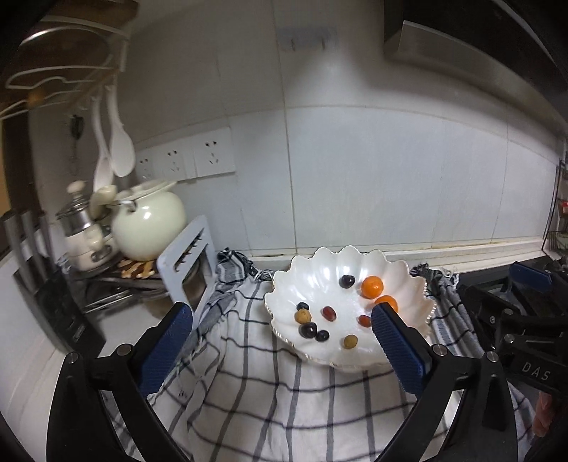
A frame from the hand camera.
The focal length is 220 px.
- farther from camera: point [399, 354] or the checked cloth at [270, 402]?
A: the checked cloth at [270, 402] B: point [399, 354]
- A
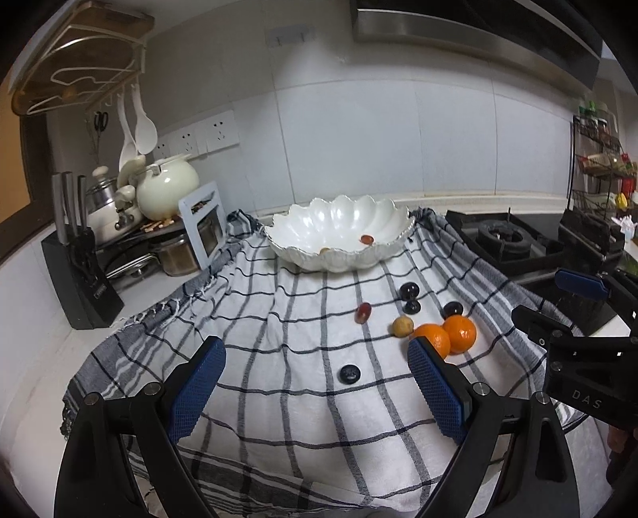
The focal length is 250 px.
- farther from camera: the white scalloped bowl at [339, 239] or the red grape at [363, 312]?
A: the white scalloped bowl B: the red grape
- A
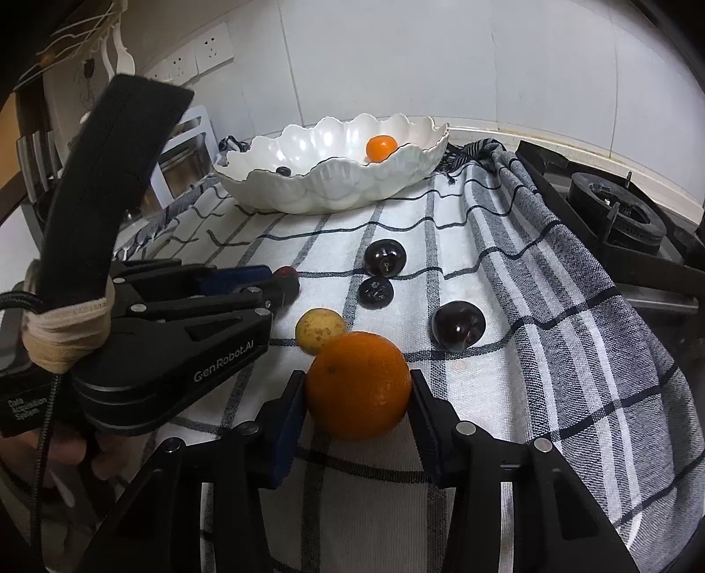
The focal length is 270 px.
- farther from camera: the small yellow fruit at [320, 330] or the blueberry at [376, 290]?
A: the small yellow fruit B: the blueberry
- B
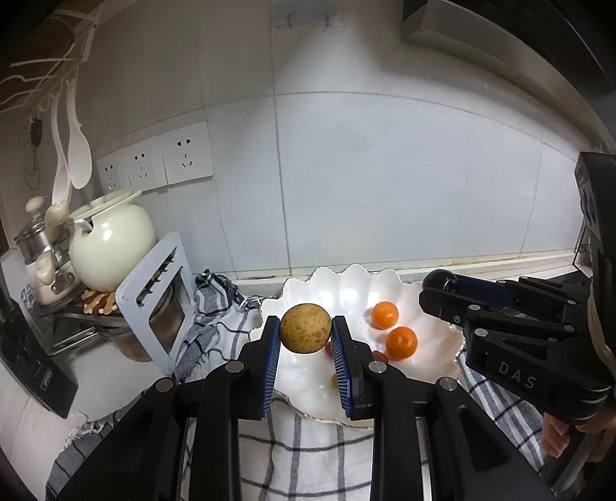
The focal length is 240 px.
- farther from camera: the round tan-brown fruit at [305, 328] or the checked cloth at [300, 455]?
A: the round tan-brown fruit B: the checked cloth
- B
